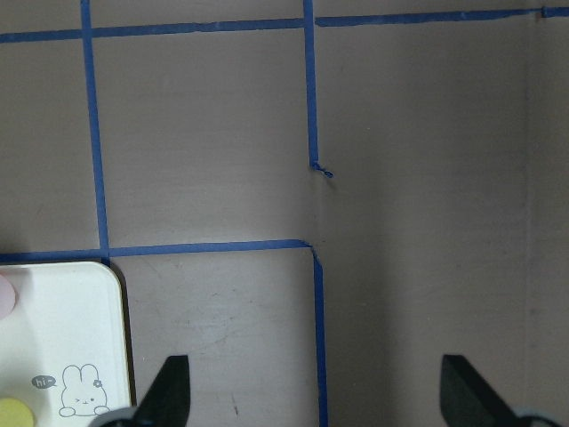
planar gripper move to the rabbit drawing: Left: 9.9in, down: 7.4in
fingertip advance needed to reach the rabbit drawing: 11.7in
